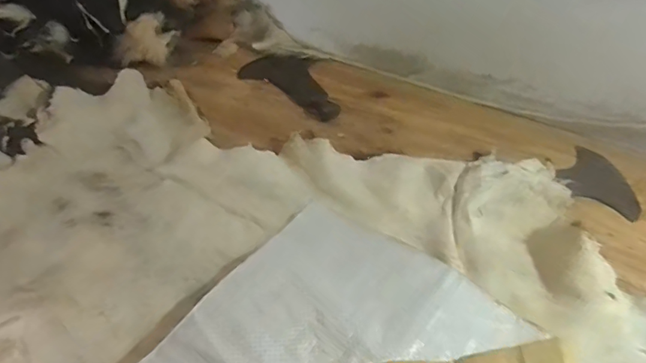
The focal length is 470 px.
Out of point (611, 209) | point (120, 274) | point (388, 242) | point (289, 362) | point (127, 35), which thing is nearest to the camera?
point (289, 362)

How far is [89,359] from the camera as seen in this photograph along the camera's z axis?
1.181ft

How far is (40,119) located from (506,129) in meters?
0.569

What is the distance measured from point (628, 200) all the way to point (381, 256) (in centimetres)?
30.5

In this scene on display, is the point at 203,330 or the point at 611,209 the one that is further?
the point at 611,209

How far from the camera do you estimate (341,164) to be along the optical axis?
20.86 inches

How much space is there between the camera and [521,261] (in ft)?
1.502

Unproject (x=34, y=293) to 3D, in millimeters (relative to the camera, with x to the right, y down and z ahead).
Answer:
(-240, 93, 391)

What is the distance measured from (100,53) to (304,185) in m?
0.362

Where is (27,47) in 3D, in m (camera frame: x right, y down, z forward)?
(-0.350, -0.159, 0.559)

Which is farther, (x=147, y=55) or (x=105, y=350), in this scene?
(x=147, y=55)

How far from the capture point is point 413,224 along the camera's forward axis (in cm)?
48.3

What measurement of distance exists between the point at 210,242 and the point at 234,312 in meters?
0.090

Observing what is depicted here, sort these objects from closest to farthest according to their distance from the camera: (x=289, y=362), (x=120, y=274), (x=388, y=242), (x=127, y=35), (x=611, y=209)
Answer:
(x=289, y=362)
(x=120, y=274)
(x=388, y=242)
(x=611, y=209)
(x=127, y=35)

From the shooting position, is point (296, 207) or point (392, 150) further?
point (392, 150)

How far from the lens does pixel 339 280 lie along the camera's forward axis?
0.420 metres

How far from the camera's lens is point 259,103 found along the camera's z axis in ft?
2.035

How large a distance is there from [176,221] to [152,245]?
0.113 ft

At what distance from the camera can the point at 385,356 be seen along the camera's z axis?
0.369m

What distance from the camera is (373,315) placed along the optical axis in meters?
0.396

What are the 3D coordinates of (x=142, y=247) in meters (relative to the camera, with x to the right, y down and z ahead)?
(-0.167, 0.061, 0.435)

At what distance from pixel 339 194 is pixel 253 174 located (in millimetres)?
94

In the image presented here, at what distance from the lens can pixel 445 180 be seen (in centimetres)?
52.1
